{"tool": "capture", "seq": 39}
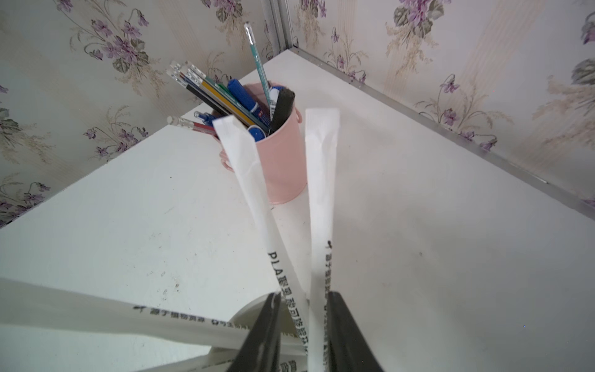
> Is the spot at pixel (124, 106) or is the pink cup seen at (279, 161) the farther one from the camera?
the spot at pixel (124, 106)
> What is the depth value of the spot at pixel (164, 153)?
0.380 m
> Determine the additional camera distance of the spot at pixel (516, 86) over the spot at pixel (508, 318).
0.053 m
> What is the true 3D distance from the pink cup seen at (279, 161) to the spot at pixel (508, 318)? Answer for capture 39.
0.258 m
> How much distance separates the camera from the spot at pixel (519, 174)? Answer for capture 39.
0.269 m
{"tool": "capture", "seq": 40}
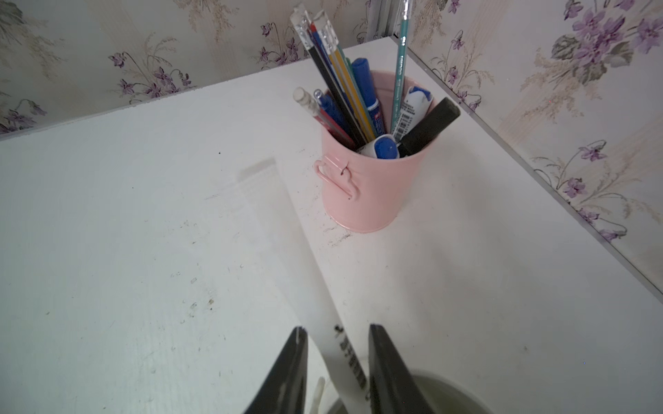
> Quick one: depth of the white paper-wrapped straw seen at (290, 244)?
0.245 m
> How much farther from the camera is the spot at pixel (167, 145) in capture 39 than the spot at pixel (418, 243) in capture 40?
0.138 m
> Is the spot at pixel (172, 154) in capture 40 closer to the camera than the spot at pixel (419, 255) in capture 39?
nope
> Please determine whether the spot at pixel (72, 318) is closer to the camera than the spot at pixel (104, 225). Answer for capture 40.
yep
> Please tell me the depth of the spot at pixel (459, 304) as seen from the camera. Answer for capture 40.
0.224 m
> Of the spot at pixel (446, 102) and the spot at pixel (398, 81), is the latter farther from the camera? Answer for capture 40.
yep
